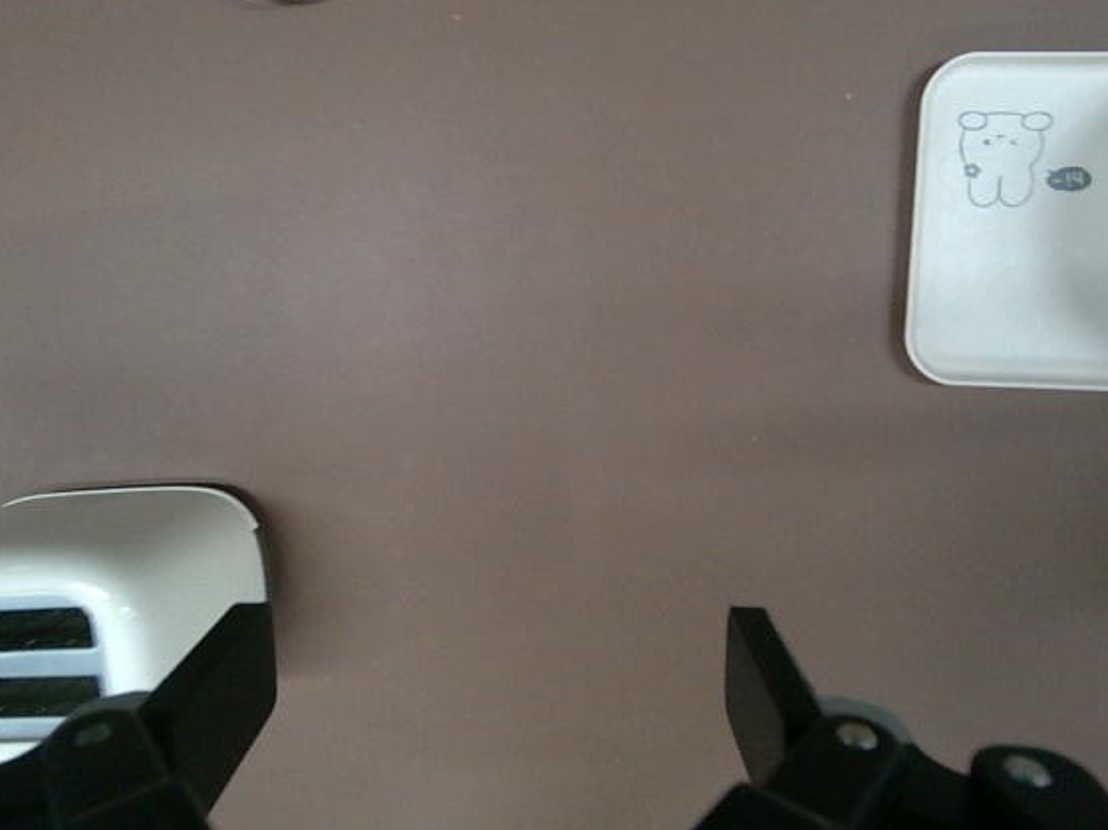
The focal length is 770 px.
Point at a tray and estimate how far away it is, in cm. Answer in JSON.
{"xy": [1039, 275], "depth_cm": 51.9}
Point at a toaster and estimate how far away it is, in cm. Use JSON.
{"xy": [86, 572], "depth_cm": 43.3}
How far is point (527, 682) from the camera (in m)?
0.58
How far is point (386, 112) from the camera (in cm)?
55.0
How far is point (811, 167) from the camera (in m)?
0.53
